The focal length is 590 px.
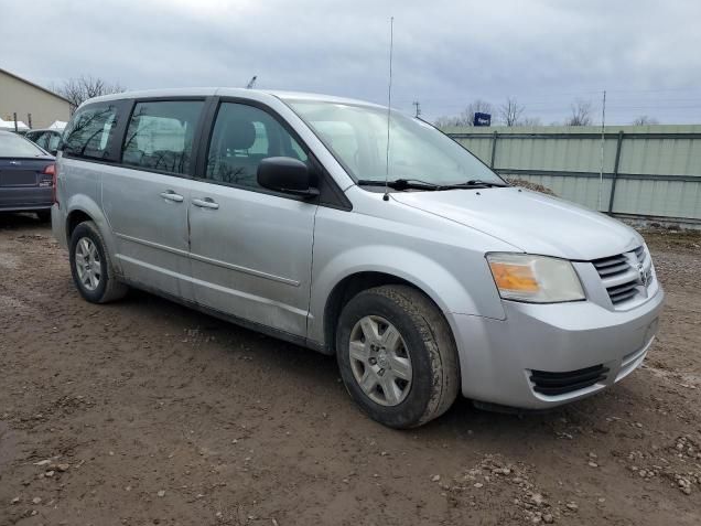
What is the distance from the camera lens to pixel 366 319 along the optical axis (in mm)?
3174

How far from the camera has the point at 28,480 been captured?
267 cm

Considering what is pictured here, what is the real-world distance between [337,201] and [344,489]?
1.50m

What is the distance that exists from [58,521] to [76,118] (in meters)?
4.04

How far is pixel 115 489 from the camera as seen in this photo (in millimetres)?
2634

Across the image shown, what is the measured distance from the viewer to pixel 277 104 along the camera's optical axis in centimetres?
372

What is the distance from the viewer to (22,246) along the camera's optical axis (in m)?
8.09

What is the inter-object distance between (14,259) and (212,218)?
459 centimetres

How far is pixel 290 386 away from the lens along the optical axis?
3.75 meters

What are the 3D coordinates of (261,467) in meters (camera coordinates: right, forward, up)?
(-0.42, 2.84, -0.98)

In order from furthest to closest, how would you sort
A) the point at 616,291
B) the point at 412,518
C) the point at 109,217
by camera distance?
the point at 109,217 > the point at 616,291 > the point at 412,518

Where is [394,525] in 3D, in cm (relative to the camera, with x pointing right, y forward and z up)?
(18, 245, -108)

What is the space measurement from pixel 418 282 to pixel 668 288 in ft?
17.4

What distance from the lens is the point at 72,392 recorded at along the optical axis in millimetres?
3577

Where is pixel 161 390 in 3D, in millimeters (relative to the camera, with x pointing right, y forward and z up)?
(-1159, 3639, -784)

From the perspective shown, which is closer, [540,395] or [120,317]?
[540,395]

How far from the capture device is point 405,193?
3.30m

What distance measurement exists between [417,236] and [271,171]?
89cm

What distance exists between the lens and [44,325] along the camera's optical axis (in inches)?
187

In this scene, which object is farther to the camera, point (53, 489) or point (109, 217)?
point (109, 217)

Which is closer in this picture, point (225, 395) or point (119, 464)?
point (119, 464)

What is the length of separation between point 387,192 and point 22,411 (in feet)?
7.75

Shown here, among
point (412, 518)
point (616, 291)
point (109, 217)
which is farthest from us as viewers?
point (109, 217)
